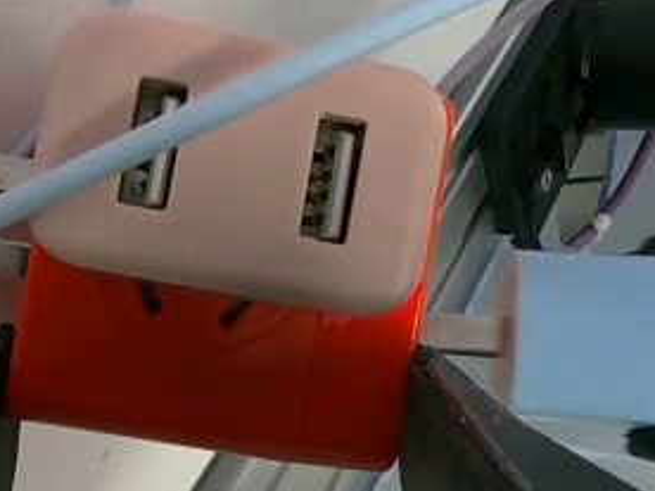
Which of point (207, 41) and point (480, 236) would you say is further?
point (480, 236)

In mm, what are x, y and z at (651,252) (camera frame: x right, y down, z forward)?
(55, 1, 164)

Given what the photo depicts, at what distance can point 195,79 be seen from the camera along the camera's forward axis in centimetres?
10.9

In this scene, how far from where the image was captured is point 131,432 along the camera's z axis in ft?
0.433

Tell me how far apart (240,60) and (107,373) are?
4.9cm

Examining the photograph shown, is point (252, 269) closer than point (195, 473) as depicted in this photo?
Yes

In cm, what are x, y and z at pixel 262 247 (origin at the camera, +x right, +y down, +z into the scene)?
(-0.8, 0.0, 11.0)

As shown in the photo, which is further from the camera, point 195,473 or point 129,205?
point 195,473

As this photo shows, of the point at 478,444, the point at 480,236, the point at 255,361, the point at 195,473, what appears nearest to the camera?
the point at 478,444

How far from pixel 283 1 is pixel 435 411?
14.9 centimetres

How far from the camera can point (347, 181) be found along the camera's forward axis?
0.370 feet

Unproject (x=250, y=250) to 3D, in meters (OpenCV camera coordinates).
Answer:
(-0.009, 0.001, 0.110)

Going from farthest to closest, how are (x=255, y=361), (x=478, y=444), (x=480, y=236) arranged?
1. (x=480, y=236)
2. (x=255, y=361)
3. (x=478, y=444)

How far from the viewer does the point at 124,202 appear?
10.7cm

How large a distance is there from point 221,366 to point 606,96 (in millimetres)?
313

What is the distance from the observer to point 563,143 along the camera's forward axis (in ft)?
1.329

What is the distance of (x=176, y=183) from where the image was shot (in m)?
0.108

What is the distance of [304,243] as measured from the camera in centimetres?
11.1

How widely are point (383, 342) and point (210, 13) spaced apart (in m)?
0.111

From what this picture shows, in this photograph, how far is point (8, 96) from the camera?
169 millimetres

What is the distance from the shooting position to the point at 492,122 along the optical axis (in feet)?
1.166

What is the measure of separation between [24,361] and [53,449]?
7.0 centimetres
